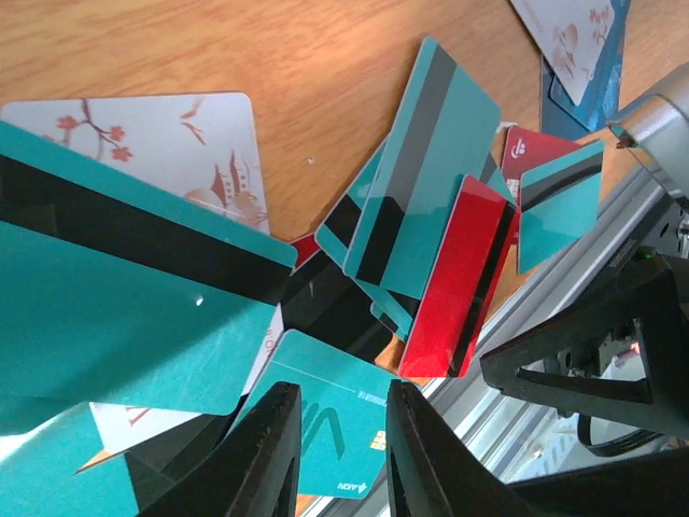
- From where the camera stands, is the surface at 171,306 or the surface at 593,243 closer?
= surface at 171,306
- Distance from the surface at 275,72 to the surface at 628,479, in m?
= 0.124
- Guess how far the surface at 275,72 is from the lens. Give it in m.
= 0.114
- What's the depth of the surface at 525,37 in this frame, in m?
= 0.177
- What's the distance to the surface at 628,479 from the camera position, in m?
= 0.082
